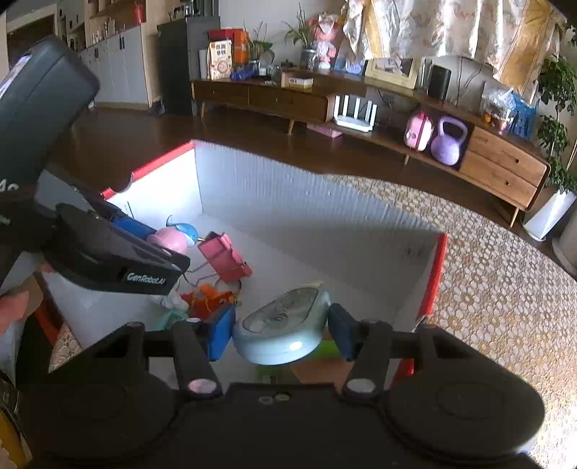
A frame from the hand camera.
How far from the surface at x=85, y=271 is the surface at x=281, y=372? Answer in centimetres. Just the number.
16.1
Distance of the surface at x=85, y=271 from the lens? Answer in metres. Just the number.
0.096
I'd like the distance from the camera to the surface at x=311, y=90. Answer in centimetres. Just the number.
147.1
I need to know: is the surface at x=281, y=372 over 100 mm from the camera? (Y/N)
Y
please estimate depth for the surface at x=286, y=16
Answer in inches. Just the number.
55.3
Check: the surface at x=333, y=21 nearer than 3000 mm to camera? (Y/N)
Y
